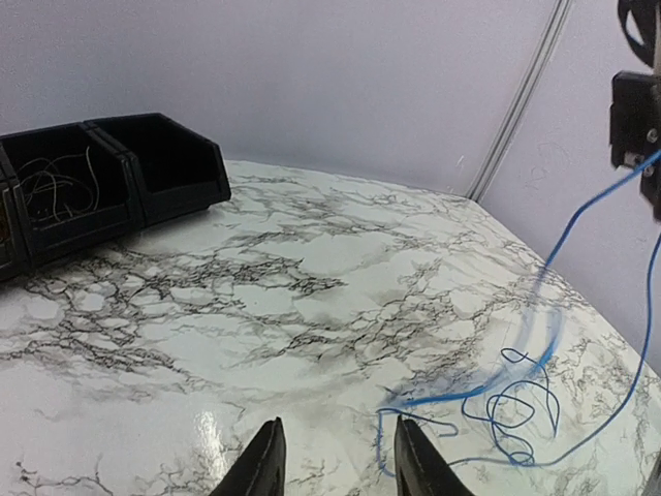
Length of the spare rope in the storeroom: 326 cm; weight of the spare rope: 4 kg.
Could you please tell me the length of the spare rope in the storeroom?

The spare rope in the storeroom is 326 cm long.

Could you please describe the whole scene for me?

A blue cord lies in loose loops on a white surface with dark marble-like veining, and part of it rises up toward the right edge of the view. Black open bins stand at the left, with some thin strands inside one of them. Dark gripper fingers show at the bottom, and a plain pale wall is behind the surface.

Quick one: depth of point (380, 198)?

0.635 m

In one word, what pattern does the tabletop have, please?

Marble

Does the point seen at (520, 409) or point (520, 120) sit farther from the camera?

point (520, 120)

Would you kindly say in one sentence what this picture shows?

A gripper's dark fingers are in front of a marbled tabletop with a tangled blue cord on it and black bins to the left.

